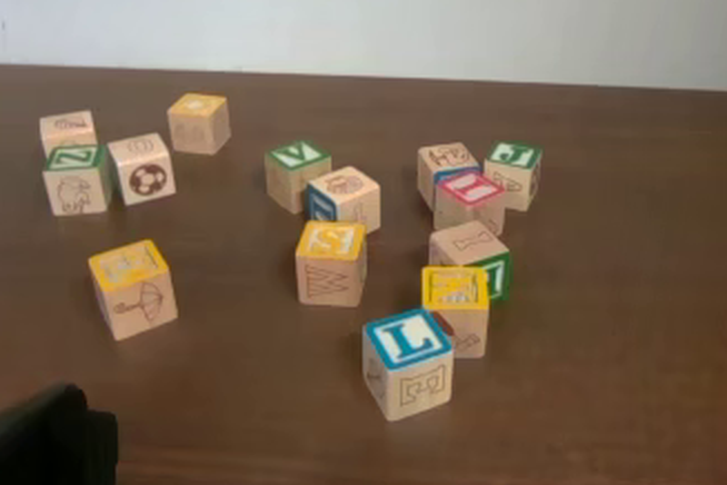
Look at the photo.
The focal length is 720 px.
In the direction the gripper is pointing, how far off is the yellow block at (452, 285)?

Close to 21.2 cm.

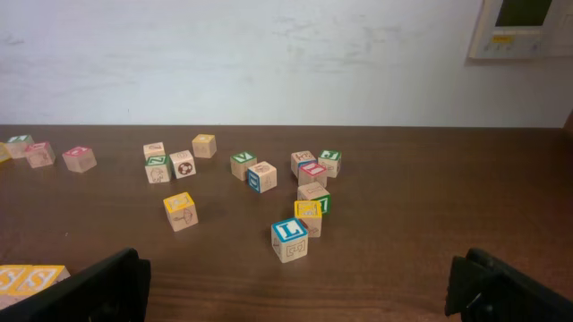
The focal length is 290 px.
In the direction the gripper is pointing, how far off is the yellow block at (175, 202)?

Close to 22.2 cm.

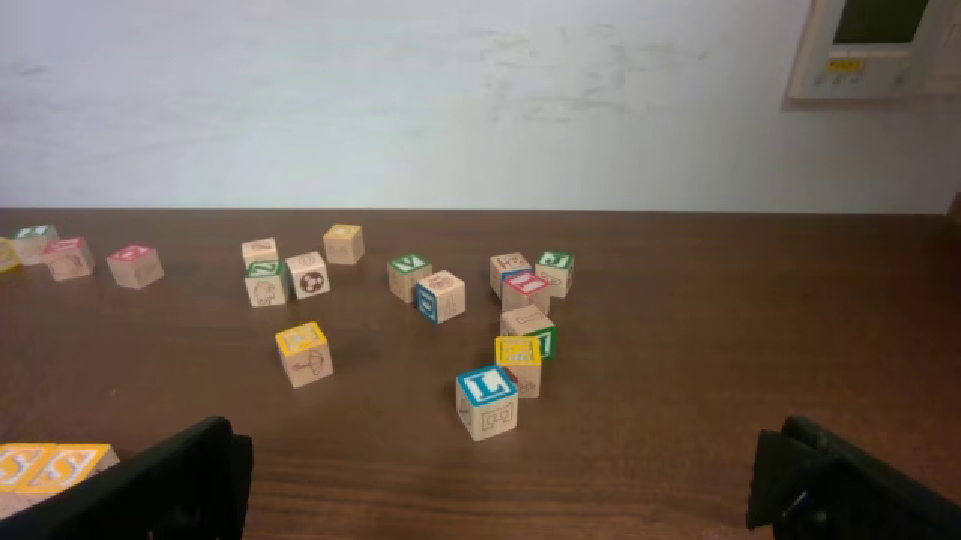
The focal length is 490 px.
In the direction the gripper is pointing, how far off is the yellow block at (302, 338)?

Close to 22.2 cm.

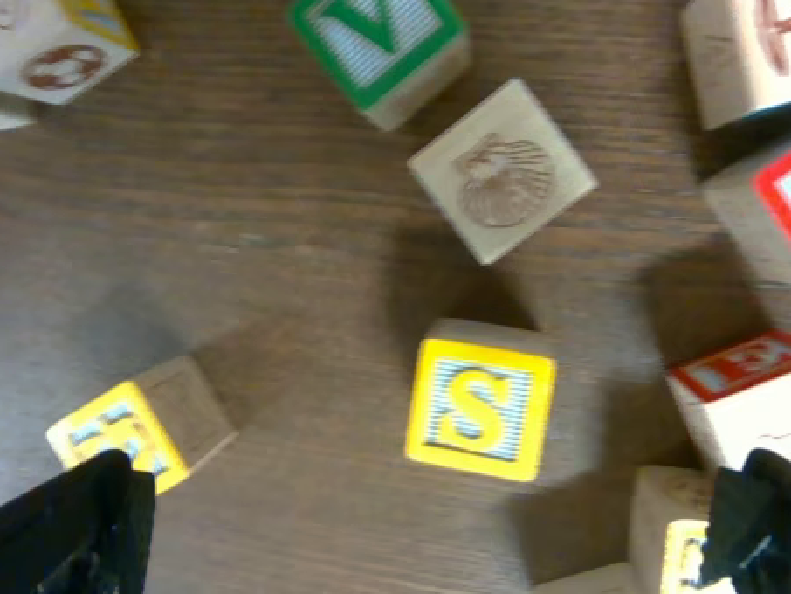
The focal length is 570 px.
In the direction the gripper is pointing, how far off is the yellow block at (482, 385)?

Close to 3.9 cm.

